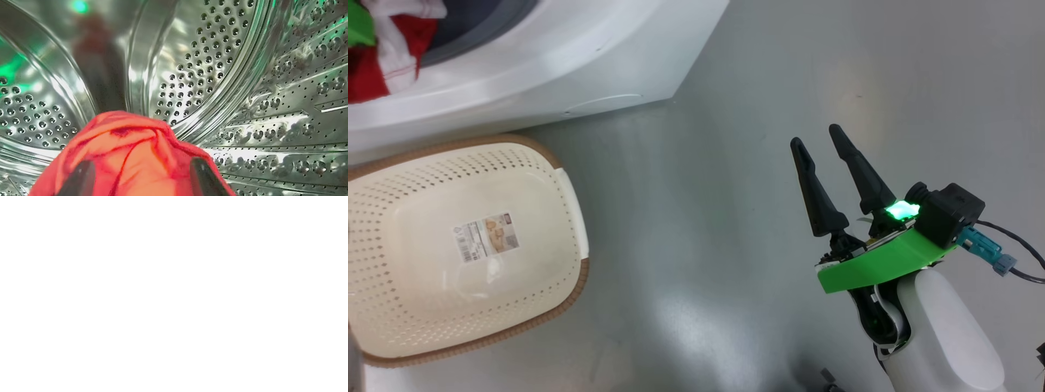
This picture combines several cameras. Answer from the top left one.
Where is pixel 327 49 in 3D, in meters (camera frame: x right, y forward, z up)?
(0.148, 0.258, 0.047)

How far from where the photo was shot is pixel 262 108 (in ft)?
0.995

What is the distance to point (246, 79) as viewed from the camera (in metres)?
0.330

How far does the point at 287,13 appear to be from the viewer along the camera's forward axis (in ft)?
0.976

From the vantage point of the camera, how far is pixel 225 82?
1.097 ft

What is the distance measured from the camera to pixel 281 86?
0.295 metres

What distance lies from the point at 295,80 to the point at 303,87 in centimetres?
1.4

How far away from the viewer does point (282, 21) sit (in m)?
0.302

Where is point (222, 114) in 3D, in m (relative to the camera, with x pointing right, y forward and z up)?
(0.063, 0.338, -0.022)

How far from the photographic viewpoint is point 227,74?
1.087ft

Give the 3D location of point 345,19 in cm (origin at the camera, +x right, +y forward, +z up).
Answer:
(15.5, 24.3, 7.1)

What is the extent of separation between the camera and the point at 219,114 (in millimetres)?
339

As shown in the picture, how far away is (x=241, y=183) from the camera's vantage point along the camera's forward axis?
268 mm
